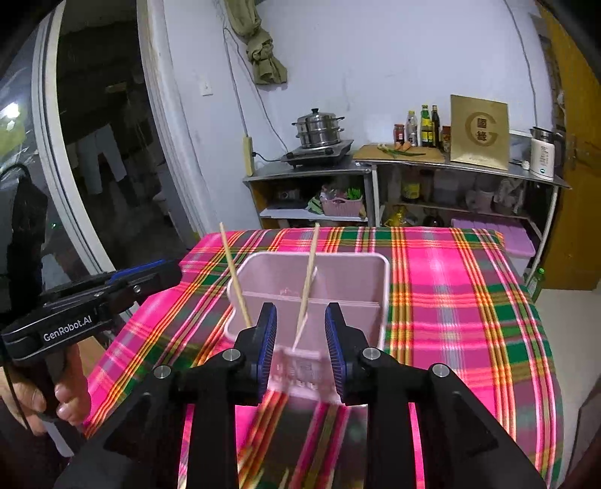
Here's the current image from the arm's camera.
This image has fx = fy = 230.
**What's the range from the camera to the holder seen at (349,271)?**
Maybe 22.9 centimetres.

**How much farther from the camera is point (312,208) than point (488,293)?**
102.3 centimetres more distance.

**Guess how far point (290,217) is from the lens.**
Estimated at 137.1 centimetres.

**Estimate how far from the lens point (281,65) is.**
119.5 centimetres or so.

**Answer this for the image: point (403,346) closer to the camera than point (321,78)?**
Yep.

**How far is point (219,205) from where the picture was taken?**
120.5 centimetres.

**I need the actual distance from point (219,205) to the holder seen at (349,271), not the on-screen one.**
About 112.4 centimetres, straight-line.

